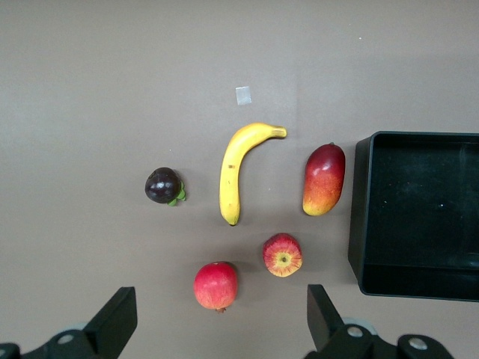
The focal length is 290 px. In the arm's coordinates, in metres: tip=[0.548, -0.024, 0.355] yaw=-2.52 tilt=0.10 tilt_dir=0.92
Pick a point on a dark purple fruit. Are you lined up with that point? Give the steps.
Dark purple fruit: at (163, 185)
Spot straight below the gripper: (255, 193)
Gap right in the image ≈ -0.148 m
Gap up in the image ≈ 0.022 m
Image right, in the arm's axes = (cos(yaw), sin(yaw)) = (cos(-2.52), sin(-2.52)) = (-0.813, -0.582)
Image up, in the arm's axes = (-sin(yaw), cos(yaw)) = (0.582, -0.813)
Move = gap right × image right + gap up × image up = -0.148 × (-0.813, -0.582) + 0.022 × (0.582, -0.813) = (0.133, 0.068) m
Target = tip + move = (0.548, -0.024) + (0.133, 0.068) = (0.681, 0.044) m
Length of the move = √(0.133² + 0.068²) = 0.149 m
Lined up (within 0.02 m)? 0.149 ≥ 0.02, so no
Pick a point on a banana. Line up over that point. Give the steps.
Banana: at (234, 168)
Spot straight below the gripper: (255, 193)
Gap right in the image ≈ -0.032 m
Gap up in the image ≈ 0.048 m
Image right, in the arm's axes = (cos(yaw), sin(yaw)) = (cos(-2.52), sin(-2.52)) = (-0.813, -0.582)
Image up, in the arm's axes = (-sin(yaw), cos(yaw)) = (0.582, -0.813)
Move = gap right × image right + gap up × image up = -0.032 × (-0.813, -0.582) + 0.048 × (0.582, -0.813) = (0.054, -0.020) m
Target = tip + move = (0.548, -0.024) + (0.054, -0.020) = (0.602, -0.044) m
Length of the move = √(0.054² + (-0.020)²) = 0.058 m
Lined up already (within 0.02 m)? 0.058 ≥ 0.02, so no
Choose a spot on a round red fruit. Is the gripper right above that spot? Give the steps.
Round red fruit: at (215, 285)
Spot straight below the gripper: (255, 193)
Gap right in the image ≈ -0.064 m
Gap up in the image ≈ -0.143 m
Image right, in the arm's axes = (cos(yaw), sin(yaw)) = (cos(-2.52), sin(-2.52)) = (-0.813, -0.582)
Image up, in the arm's axes = (-sin(yaw), cos(yaw)) = (0.582, -0.813)
Move = gap right × image right + gap up × image up = -0.064 × (-0.813, -0.582) + (-0.143) × (0.582, -0.813) = (-0.031, 0.154) m
Target = tip + move = (0.548, -0.024) + (-0.031, 0.154) = (0.517, 0.130) m
Length of the move = √((-0.031)² + 0.154²) = 0.157 m
Lined up (within 0.02 m)? 0.157 ≥ 0.02, so no
